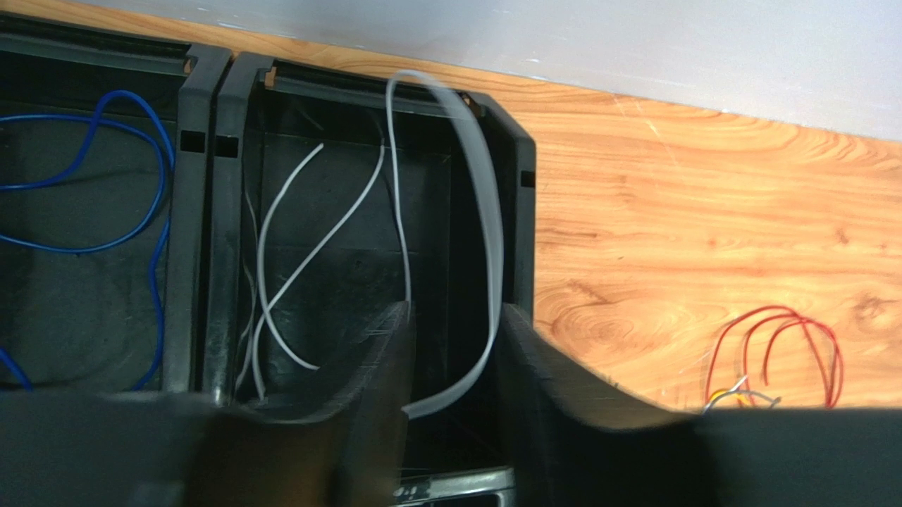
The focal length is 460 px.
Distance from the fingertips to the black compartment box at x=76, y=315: 0.172 meters.
